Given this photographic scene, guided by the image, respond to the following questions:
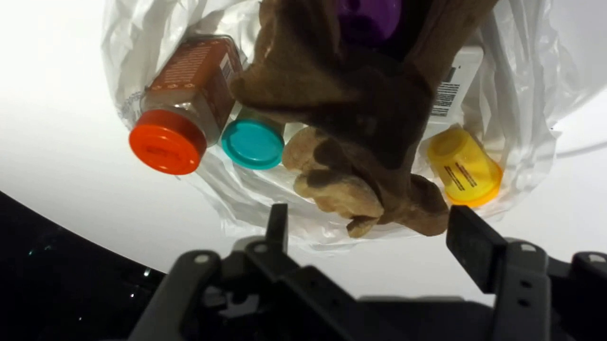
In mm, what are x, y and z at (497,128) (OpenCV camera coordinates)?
(142, -33, 256)

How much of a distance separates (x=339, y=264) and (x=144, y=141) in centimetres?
38.8

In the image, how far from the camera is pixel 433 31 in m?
0.178

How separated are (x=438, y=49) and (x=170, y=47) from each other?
6.42 inches

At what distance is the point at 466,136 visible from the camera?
263 millimetres

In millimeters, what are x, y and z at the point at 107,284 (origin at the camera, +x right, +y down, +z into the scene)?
(-1727, 987, 3054)

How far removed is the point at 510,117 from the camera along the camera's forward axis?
241mm

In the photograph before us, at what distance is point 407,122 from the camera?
17.8 cm

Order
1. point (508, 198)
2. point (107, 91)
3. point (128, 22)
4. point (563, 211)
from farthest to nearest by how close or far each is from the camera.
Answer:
point (563, 211) > point (107, 91) > point (508, 198) > point (128, 22)

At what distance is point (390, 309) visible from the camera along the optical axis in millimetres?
93

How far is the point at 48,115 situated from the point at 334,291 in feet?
1.347

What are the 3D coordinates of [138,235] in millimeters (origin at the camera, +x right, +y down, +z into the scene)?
(-267, 102, 561)

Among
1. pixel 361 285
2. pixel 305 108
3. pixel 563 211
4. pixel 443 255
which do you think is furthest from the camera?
pixel 361 285

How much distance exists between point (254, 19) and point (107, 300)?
3.433m

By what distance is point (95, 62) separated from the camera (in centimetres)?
31.0

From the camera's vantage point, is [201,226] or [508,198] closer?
[508,198]

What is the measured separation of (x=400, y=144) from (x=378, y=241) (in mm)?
309

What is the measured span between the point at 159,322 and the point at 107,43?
0.548 feet

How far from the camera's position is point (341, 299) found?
3.44 inches

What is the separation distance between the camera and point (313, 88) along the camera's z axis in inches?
6.79

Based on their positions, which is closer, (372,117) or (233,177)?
(372,117)

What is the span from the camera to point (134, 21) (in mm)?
200

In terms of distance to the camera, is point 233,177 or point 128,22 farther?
point 233,177
